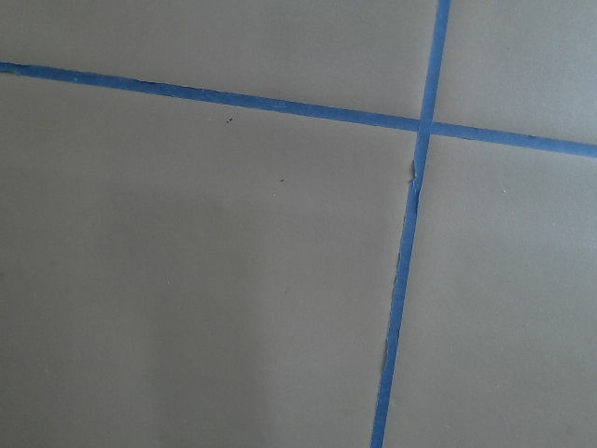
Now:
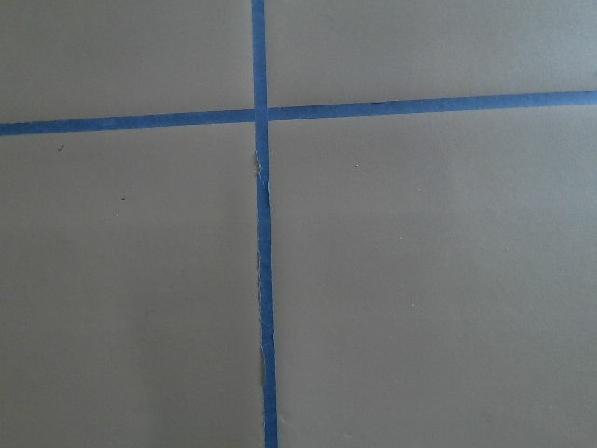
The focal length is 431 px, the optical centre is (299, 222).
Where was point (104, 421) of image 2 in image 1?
[231, 380]
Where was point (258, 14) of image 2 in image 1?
[441, 29]
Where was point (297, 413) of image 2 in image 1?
[407, 400]
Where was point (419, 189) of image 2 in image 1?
[554, 222]
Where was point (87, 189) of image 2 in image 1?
[249, 165]
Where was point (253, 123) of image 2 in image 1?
[416, 133]
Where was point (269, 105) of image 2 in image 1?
[434, 119]
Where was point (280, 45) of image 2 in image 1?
[455, 63]
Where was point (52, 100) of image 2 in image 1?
[228, 72]
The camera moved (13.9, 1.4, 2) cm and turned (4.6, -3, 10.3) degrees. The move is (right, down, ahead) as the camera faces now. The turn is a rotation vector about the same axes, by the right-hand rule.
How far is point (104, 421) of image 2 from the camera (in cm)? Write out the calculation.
In image 1: (231, 380)
Lens distortion: small
Without the rotation = (231, 380) rotated by (-4.6, 3, -10.3) degrees = (285, 427)
Disparity in x = 285 - 104 = 181 px
Pixels from centre = 285 - 299 = -14 px
Depth = (focal length · move right - pixels from centre · move ahead) / disparity = (431 · 13.9 - (-14) · 2) / 181 = (5990.9 - (-28)) / 181 = 6018.9 / 181 = 33.3 cm
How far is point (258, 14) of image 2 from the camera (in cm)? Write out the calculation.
In image 1: (441, 29)
Lens distortion: small
Without the rotation = (441, 29) rotated by (-4.6, 3, -10.3) degrees = (428, 43)
Disparity in x = 428 - 258 = 170 px
Pixels from centre = 428 - 299 = 129 px
Depth = (focal length · move right - pixels from centre · move ahead) / disparity = (431 · 13.9 - 129 · 2) / 170 = (5990.9 - 258) / 170 = 5732.9 / 170 = 33.7 cm
